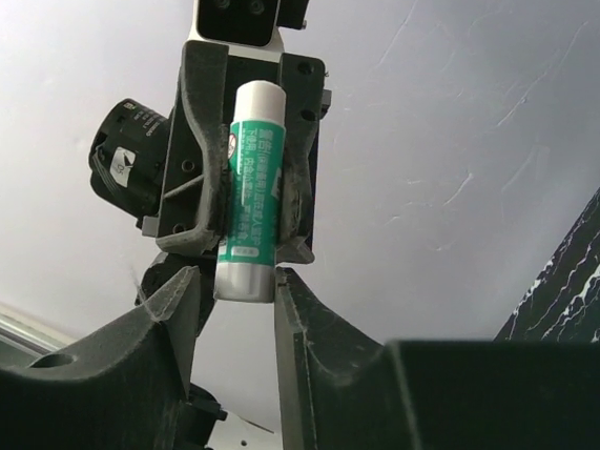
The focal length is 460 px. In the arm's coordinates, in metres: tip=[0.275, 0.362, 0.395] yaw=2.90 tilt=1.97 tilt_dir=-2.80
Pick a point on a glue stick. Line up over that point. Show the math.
Glue stick: pixel (246, 251)
Where the gripper would land: (234, 276)
Offset right in the image ≈ 0.007 m
Offset up in the image ≈ -0.009 m, after correcting for the viewing angle (in raw pixels, the point is above the landing spot)
Image right, in the arm's axes = (cos(yaw), sin(yaw)) = (cos(2.90), sin(2.90)) = (-0.971, 0.239)
Image up, in the arm's axes = (-sin(yaw), cos(yaw)) = (-0.239, -0.971)
Move = offset right · image right + offset up · image up = 0.007 · (-0.971, 0.239) + (-0.009) · (-0.239, -0.971) = (-0.005, 0.010) m
Target = tip + move = (0.275, 0.362) + (-0.005, 0.010) = (0.270, 0.372) m
Length of the move = √((-0.005)² + 0.010²) = 0.011 m
Lined up before moving (within 0.02 m)? 0.011 < 0.02, so yes
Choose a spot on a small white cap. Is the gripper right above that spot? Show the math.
Small white cap: pixel (259, 94)
Where the gripper would land: (234, 276)
Offset right in the image ≈ 0.058 m
Offset up in the image ≈ -0.005 m, after correcting for the viewing angle (in raw pixels, the point is above the landing spot)
Image right, in the arm's axes = (cos(yaw), sin(yaw)) = (cos(2.90), sin(2.90)) = (-0.971, 0.239)
Image up, in the arm's axes = (-sin(yaw), cos(yaw)) = (-0.239, -0.971)
Move = offset right · image right + offset up · image up = 0.058 · (-0.971, 0.239) + (-0.005) · (-0.239, -0.971) = (-0.055, 0.019) m
Target = tip + move = (0.275, 0.362) + (-0.055, 0.019) = (0.220, 0.381) m
Length of the move = √((-0.055)² + 0.019²) = 0.058 m
Lined up (within 0.02 m)? 0.058 ≥ 0.02, so no
